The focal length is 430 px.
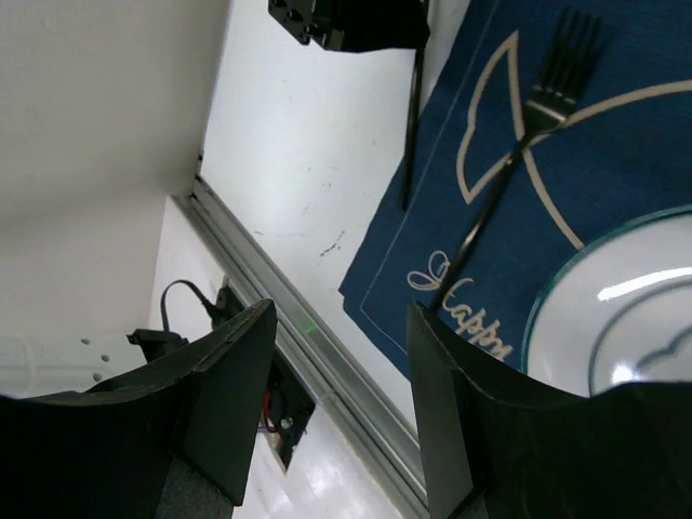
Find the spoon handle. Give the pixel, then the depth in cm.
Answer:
(411, 130), 30.0 cm

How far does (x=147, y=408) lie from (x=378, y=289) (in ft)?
0.929

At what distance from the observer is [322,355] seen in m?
0.408

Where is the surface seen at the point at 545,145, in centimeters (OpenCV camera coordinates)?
(10.7, -6.2, 23.7)

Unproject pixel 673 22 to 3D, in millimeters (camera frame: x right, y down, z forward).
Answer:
(143, -105, 189)

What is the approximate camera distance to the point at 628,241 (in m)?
0.202

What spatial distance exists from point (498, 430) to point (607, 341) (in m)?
0.204

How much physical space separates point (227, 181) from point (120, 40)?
0.630ft

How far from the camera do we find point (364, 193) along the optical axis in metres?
0.344

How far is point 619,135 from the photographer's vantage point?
21.0cm

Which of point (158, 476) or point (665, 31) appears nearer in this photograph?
point (158, 476)

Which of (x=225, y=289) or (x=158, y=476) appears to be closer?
(x=158, y=476)

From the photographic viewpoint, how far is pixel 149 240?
0.654 m

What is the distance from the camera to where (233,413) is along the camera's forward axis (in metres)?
0.102

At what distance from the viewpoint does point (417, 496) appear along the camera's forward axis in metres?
0.339

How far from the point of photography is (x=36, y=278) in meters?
0.579

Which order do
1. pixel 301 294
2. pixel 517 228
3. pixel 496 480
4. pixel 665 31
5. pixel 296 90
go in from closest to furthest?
pixel 496 480
pixel 665 31
pixel 517 228
pixel 296 90
pixel 301 294

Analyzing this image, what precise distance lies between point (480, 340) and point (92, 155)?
0.516 metres
